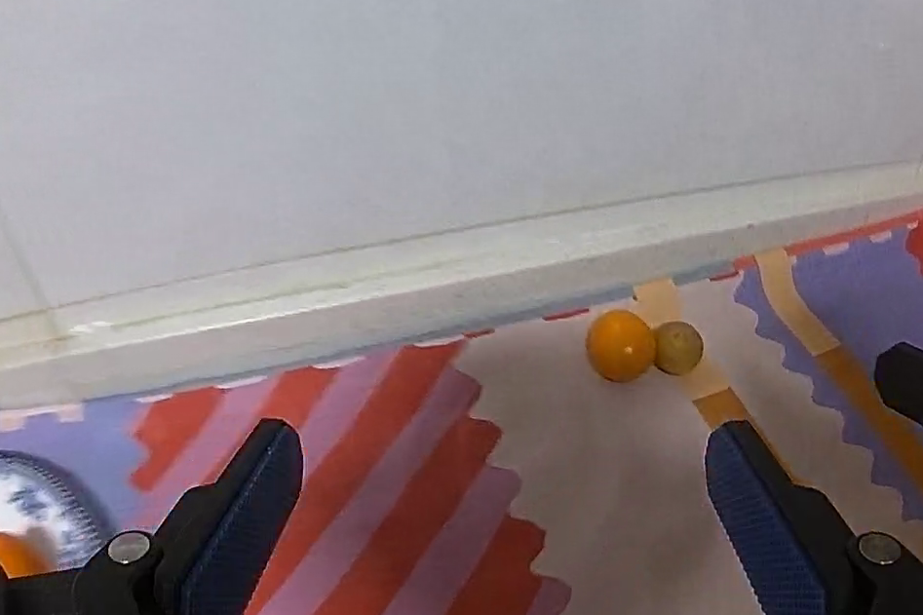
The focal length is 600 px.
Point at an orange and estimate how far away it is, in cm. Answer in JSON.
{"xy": [621, 346], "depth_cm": 28.6}
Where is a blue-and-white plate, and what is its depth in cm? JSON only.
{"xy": [36, 509], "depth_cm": 20.3}
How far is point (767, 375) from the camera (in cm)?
29.9
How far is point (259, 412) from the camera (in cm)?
26.9
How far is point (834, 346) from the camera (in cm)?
31.5
